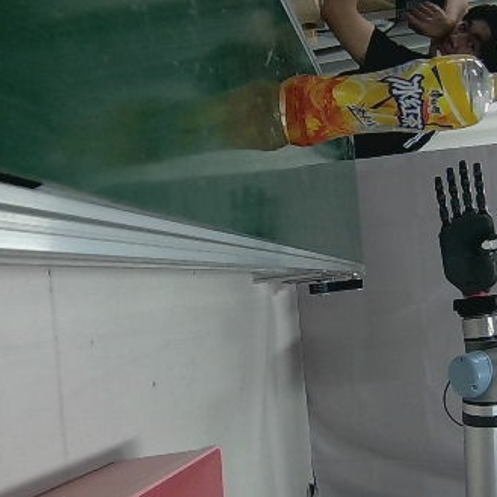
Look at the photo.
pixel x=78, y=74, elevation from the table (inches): 0
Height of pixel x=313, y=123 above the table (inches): 1
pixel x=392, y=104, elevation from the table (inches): 4
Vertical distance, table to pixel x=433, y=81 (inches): 6
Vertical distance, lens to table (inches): 4
